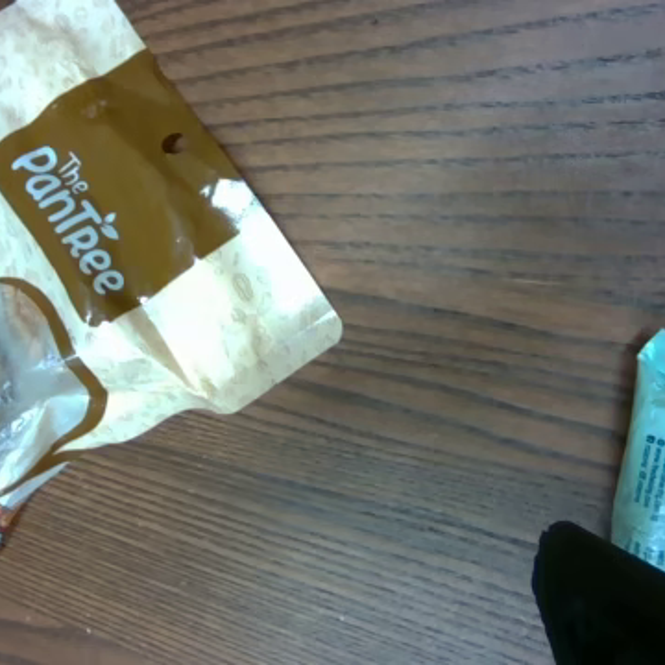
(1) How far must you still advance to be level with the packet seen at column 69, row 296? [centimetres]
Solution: 10.9 centimetres
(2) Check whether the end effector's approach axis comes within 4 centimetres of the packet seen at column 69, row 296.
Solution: No
